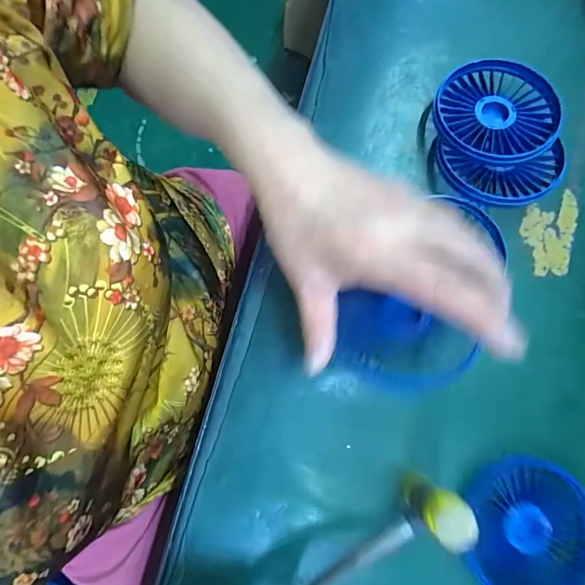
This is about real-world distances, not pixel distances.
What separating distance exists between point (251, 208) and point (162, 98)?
0.782 feet

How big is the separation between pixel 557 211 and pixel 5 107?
349mm

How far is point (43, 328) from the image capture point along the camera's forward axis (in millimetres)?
179

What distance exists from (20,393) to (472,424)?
10.43 inches

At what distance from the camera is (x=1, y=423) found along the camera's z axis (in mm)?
174

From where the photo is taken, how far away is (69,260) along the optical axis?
19.0cm

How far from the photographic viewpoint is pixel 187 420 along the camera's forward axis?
1.097 feet

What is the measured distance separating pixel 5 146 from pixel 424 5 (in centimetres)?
34.9

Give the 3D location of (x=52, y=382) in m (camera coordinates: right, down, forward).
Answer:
(-0.113, 0.042, 0.193)

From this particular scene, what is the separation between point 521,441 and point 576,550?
72 millimetres

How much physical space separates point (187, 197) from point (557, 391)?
1.308 ft

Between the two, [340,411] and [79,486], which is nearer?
[79,486]

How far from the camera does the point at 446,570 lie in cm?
26.5

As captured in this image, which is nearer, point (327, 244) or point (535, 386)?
point (327, 244)

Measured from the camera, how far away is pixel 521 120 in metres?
0.29

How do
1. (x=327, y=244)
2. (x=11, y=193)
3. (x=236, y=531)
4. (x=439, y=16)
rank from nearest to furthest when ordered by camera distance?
(x=11, y=193)
(x=327, y=244)
(x=236, y=531)
(x=439, y=16)

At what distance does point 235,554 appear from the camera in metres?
0.28

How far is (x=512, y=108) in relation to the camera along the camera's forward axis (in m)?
0.29

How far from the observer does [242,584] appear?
10.96 inches

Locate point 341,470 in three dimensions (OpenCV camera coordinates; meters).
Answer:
(0.034, 0.122, 0.282)

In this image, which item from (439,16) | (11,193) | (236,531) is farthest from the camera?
(439,16)

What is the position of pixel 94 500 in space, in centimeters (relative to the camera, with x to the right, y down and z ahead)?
(-11.4, 11.9, 23.7)

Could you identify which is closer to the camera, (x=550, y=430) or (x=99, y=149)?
(x=99, y=149)
